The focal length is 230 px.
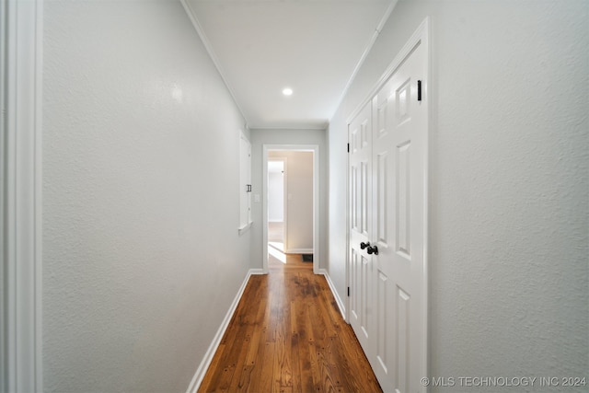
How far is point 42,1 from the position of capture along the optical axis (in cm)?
55

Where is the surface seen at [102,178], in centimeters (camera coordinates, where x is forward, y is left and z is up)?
(73, 62, 6)

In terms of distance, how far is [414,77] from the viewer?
107 cm

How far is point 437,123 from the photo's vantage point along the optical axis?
92cm

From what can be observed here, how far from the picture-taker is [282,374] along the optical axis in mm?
1622

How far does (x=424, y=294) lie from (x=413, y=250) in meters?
0.20

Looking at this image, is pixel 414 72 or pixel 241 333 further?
pixel 241 333

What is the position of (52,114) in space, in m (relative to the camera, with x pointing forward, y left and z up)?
(0.58, 0.62, 0.21)

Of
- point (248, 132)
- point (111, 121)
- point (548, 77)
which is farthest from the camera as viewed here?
point (248, 132)

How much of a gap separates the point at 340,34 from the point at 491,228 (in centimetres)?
150

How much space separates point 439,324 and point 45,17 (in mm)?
1567

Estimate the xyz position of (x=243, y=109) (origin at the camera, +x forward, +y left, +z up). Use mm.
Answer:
(2920, 653, 1118)

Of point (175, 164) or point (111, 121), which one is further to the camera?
point (175, 164)

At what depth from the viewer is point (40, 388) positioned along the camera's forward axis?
55 cm

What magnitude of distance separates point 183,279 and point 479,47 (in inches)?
65.6

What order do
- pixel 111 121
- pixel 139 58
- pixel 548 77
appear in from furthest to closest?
pixel 139 58
pixel 111 121
pixel 548 77

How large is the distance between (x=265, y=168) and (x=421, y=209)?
291cm

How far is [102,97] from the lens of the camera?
0.73 m

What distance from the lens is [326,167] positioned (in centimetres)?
367

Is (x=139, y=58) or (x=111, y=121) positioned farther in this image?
(x=139, y=58)

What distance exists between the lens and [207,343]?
67.3 inches

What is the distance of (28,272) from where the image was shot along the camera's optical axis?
513 mm

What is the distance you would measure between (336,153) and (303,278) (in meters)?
1.97
